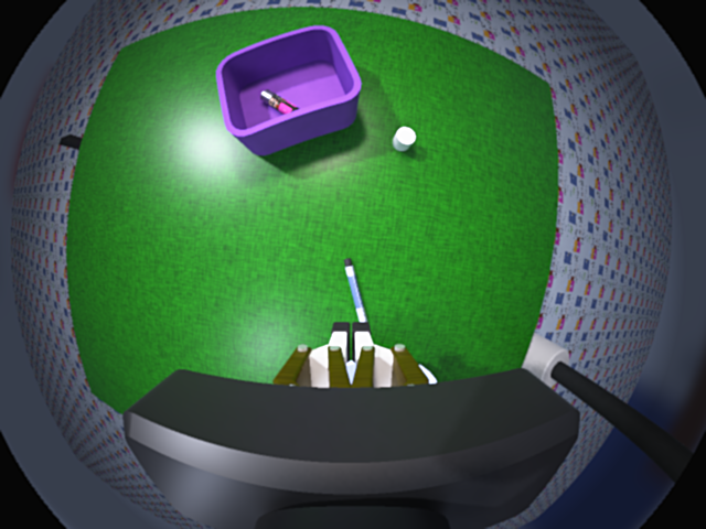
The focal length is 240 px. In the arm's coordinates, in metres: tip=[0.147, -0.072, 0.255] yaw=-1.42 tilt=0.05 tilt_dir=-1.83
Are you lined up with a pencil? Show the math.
Pencil: pixel (355, 290)
Where the gripper would land: (345, 285)
Error right in the image ≈ 0.014 m
Error up in the image ≈ -0.004 m
Image right, in the arm's axes = (cos(yaw), sin(yaw)) = (cos(-1.42), sin(-1.42)) = (0.150, -0.989)
Image up, in the arm's axes = (-sin(yaw), cos(yaw)) = (0.989, 0.150)
Move = error right · image right + error up · image up = 0.014 · (0.150, -0.989) + (-0.004) · (0.989, 0.150) = (-0.002, -0.014) m
New position = tip + move = (0.147, -0.072) + (-0.002, -0.014) = (0.145, -0.086) m
Distance to move = √((-0.002)² + (-0.014)²) = 0.014 m
Lined up (within 0.02 m)? 0.014 < 0.02, so yes
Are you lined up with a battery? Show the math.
Battery: pixel (277, 101)
Where the gripper would land: (345, 285)
Error right in the image ≈ -0.089 m
Error up in the image ≈ 0.243 m
Image right, in the arm's axes = (cos(yaw), sin(yaw)) = (cos(-1.42), sin(-1.42)) = (0.150, -0.989)
Image up, in the arm's axes = (-sin(yaw), cos(yaw)) = (0.989, 0.150)
Move = error right · image right + error up · image up = -0.089 · (0.150, -0.989) + 0.243 · (0.989, 0.150) = (0.227, 0.124) m
New position = tip + move = (0.147, -0.072) + (0.227, 0.124) = (0.374, 0.052) m
Distance to move = √(0.227² + 0.124²) = 0.259 m
Lined up (within 0.02 m)? 0.259 ≥ 0.02, so no
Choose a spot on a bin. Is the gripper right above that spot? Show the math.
Bin: pixel (292, 78)
Where the gripper would land: (345, 285)
Error right in the image ≈ -0.076 m
Error up in the image ≈ 0.296 m
Image right, in the arm's axes = (cos(yaw), sin(yaw)) = (cos(-1.42), sin(-1.42)) = (0.150, -0.989)
Image up, in the arm's axes = (-sin(yaw), cos(yaw)) = (0.989, 0.150)
Move = error right · image right + error up · image up = -0.076 · (0.150, -0.989) + 0.296 · (0.989, 0.150) = (0.281, 0.120) m
New position = tip + move = (0.147, -0.072) + (0.281, 0.120) = (0.428, 0.048) m
Distance to move = √(0.281² + 0.120²) = 0.306 m
Lined up (within 0.02 m)? 0.306 ≥ 0.02, so no
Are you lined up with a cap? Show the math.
Cap: pixel (403, 139)
Where the gripper would land: (345, 285)
Error right in the image ≈ 0.070 m
Error up in the image ≈ 0.185 m
Image right, in the arm's axes = (cos(yaw), sin(yaw)) = (cos(-1.42), sin(-1.42)) = (0.150, -0.989)
Image up, in the arm's axes = (-sin(yaw), cos(yaw)) = (0.989, 0.150)
Move = error right · image right + error up · image up = 0.070 · (0.150, -0.989) + 0.185 · (0.989, 0.150) = (0.193, -0.041) m
New position = tip + move = (0.147, -0.072) + (0.193, -0.041) = (0.340, -0.113) m
Distance to move = √(0.193² + (-0.041)²) = 0.197 m
Lined up (within 0.02 m)? 0.197 ≥ 0.02, so no
